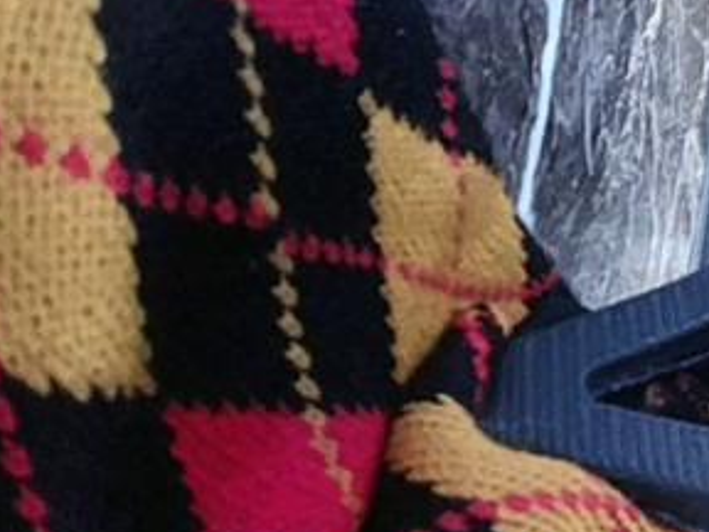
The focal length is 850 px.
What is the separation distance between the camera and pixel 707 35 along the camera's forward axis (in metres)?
0.210

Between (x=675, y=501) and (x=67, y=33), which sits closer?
(x=67, y=33)

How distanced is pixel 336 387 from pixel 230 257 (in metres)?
0.019

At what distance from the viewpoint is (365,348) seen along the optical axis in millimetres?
88

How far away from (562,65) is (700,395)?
0.190 feet

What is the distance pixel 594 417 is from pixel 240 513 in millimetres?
47

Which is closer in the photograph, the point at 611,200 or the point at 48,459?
the point at 48,459

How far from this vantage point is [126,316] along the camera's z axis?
2.57 inches

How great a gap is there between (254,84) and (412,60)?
2.4cm

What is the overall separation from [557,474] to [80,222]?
0.058m

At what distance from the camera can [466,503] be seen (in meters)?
0.083

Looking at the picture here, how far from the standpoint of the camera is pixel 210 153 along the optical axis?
2.70 inches

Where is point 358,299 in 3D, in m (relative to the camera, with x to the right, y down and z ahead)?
(0.000, 0.003, 0.086)

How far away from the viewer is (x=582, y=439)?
0.098m

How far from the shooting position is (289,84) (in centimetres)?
7.4

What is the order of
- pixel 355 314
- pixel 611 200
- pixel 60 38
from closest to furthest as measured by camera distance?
pixel 60 38
pixel 355 314
pixel 611 200

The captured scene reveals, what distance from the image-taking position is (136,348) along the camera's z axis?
6.7 centimetres

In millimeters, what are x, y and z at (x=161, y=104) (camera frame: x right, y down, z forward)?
(-15, -12, 64)

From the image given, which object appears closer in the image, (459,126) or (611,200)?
(459,126)

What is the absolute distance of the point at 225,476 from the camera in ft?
0.246

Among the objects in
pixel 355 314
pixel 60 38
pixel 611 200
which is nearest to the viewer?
pixel 60 38

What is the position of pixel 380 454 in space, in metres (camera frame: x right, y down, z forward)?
(0.003, 0.020, 0.089)
